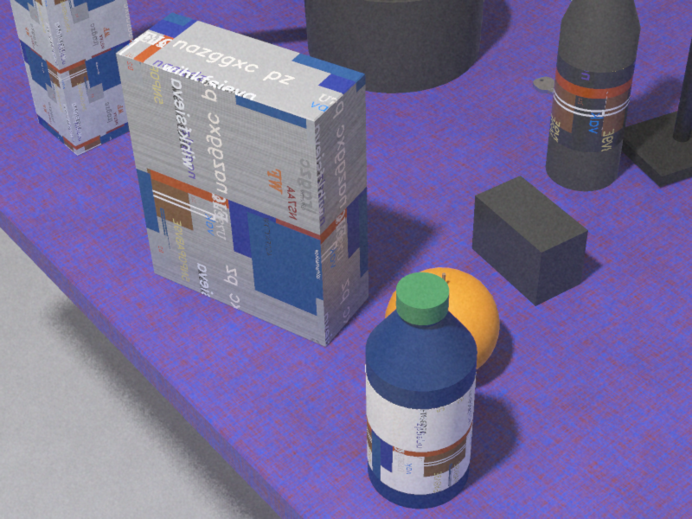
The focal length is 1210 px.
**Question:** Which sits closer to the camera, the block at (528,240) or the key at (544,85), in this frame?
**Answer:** The closer one is the block.

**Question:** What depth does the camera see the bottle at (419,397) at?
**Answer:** Depth: 693 mm.

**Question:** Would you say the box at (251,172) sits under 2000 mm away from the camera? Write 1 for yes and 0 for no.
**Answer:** 1

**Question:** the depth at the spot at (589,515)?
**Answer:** Roughly 756 mm from the viewpoint.

